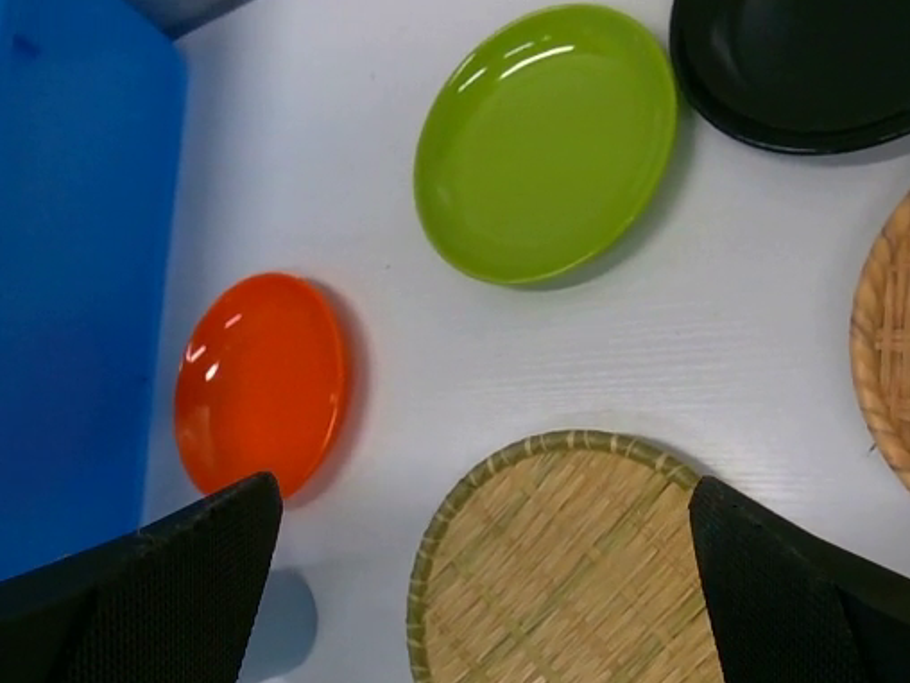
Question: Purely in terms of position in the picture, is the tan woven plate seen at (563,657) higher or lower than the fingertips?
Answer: Lower.

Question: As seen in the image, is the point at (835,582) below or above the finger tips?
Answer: Below.

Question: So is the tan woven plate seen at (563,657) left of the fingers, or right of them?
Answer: Right.

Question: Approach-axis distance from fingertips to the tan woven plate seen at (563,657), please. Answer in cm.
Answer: Approx. 3.7 cm.

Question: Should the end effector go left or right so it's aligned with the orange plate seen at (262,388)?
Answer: Left.

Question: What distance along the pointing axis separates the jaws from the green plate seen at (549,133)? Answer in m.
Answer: Approx. 0.265 m.

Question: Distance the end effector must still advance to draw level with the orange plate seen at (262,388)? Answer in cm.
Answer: Approx. 21.3 cm.

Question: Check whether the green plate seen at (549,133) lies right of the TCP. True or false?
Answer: True.

